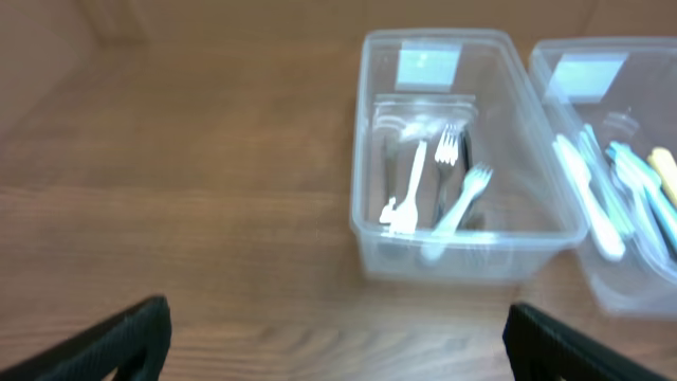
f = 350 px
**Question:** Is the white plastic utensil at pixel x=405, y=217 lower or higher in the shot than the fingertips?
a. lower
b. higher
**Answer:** b.

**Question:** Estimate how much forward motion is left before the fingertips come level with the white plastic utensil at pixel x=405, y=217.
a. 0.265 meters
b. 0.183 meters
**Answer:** a.

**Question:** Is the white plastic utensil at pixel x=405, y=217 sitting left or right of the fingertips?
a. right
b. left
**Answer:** a.

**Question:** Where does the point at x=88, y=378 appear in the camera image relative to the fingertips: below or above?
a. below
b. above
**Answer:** a.

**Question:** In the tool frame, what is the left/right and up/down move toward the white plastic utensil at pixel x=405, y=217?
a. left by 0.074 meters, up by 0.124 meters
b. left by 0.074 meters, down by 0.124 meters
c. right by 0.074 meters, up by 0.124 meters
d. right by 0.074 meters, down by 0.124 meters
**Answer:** d.

